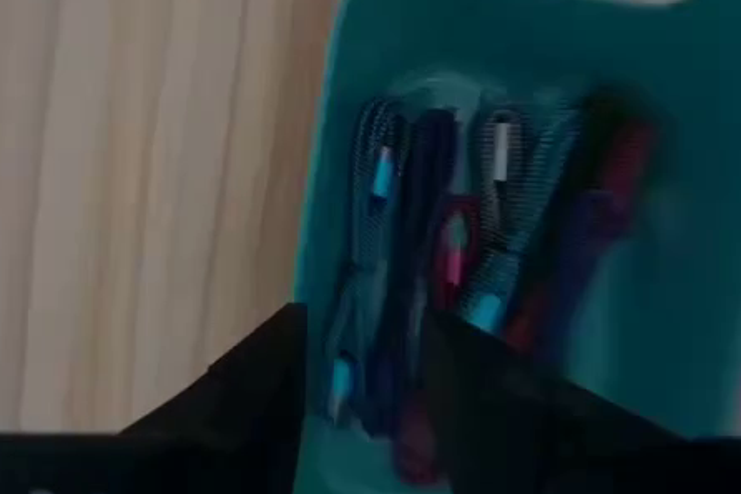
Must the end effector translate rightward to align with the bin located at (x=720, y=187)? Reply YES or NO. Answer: YES
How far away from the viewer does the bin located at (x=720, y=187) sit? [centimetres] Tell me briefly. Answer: Approximately 23.7 centimeters.
